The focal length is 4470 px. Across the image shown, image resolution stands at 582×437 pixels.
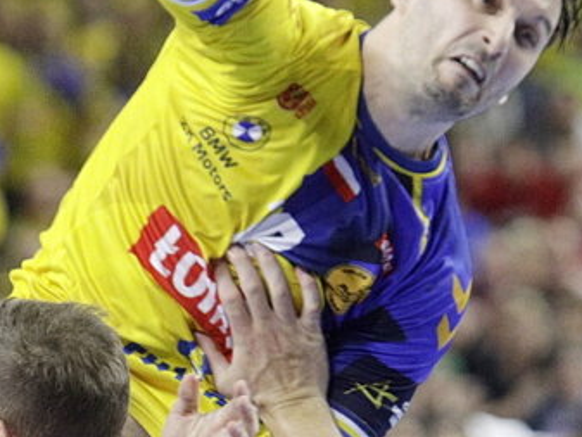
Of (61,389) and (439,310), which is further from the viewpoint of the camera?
(439,310)

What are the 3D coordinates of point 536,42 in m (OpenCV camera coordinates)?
(0.69, -0.50, 12.58)

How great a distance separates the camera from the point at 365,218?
1231cm

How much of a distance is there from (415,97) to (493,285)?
18.3 m

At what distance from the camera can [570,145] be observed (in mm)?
33559

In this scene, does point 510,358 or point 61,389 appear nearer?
point 61,389

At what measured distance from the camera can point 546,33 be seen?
41.6 ft

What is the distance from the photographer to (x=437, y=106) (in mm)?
12191

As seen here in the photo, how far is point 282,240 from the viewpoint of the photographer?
12144mm

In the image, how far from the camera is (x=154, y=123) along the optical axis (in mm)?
12403

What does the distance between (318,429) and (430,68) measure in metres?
1.44

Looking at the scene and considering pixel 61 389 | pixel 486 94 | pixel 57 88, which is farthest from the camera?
pixel 57 88

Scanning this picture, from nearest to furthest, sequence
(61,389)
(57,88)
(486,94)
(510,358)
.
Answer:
1. (61,389)
2. (486,94)
3. (510,358)
4. (57,88)

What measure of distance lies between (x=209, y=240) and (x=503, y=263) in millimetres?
18396

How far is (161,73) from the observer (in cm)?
1253

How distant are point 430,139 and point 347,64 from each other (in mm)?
341

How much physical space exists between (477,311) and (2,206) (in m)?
4.29

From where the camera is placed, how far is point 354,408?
12.5 meters

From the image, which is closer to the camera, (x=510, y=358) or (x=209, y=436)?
(x=209, y=436)

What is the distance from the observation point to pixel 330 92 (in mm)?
12237

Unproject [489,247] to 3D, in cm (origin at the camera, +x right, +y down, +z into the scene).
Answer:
(138, 20, 3104)

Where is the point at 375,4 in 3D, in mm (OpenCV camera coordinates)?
(709, -1794, 37439)

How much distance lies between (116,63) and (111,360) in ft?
87.5
